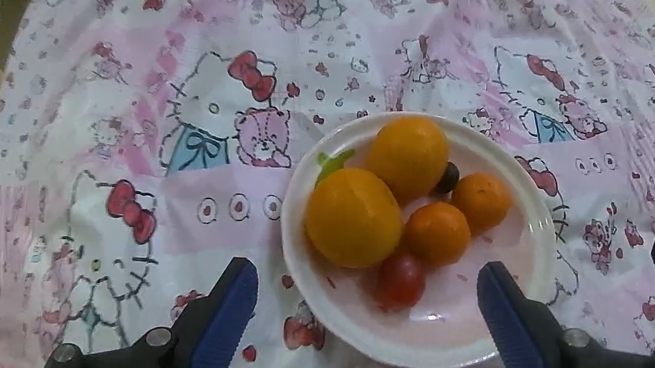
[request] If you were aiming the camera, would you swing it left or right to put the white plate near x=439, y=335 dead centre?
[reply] right
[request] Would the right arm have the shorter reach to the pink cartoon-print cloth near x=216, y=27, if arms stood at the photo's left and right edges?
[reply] no
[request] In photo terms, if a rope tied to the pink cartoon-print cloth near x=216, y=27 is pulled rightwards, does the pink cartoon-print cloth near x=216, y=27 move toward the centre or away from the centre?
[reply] toward the centre
